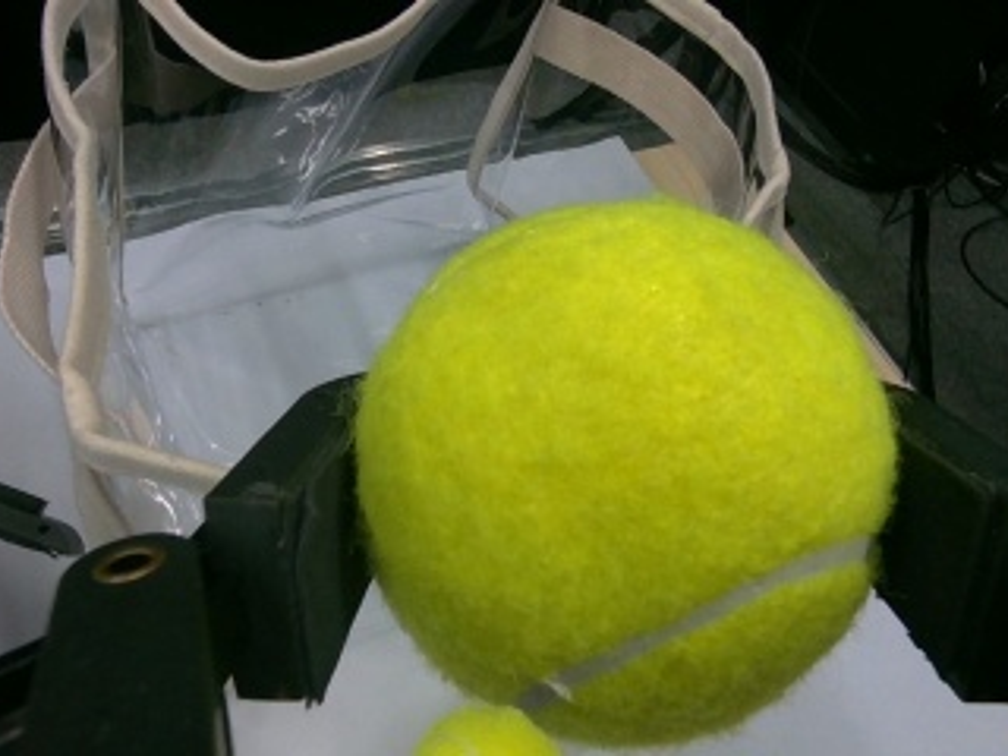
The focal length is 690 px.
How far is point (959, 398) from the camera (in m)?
1.303
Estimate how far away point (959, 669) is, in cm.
7.5
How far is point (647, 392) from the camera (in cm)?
7.0
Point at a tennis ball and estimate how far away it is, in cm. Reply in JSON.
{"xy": [628, 420], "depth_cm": 7.0}
